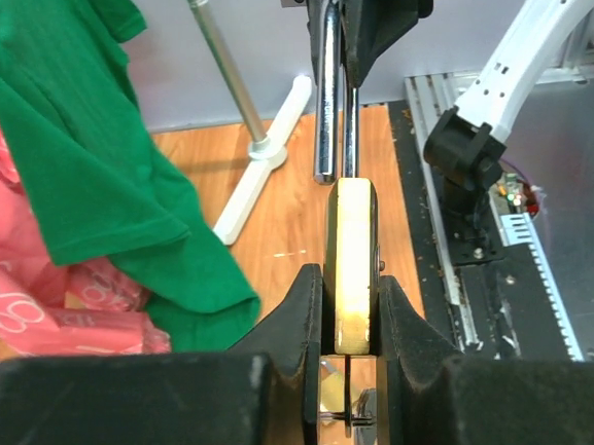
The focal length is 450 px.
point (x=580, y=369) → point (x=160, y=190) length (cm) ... 58.4
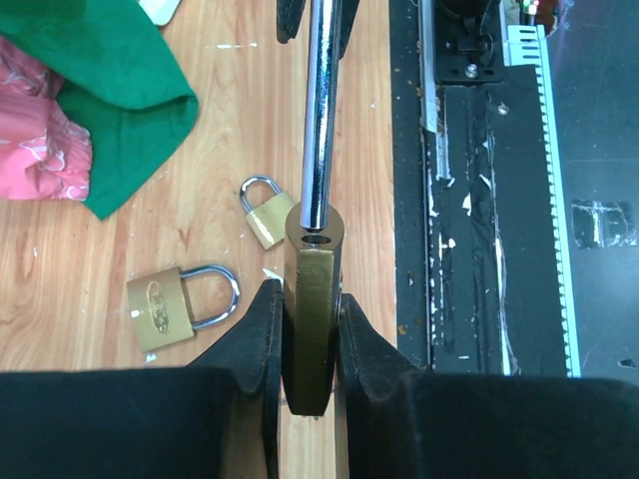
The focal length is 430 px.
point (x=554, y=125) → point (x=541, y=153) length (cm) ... 3.5
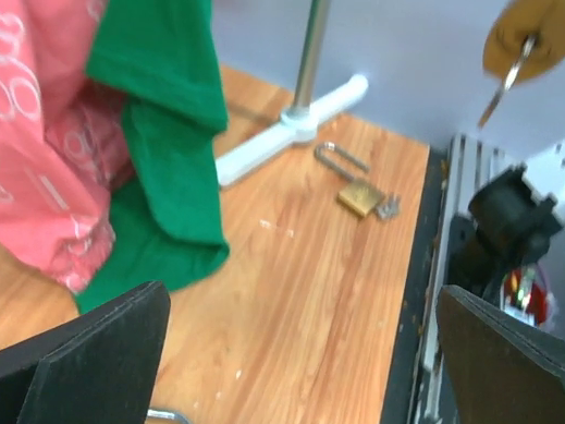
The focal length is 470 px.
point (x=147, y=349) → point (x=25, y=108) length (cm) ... 23.8
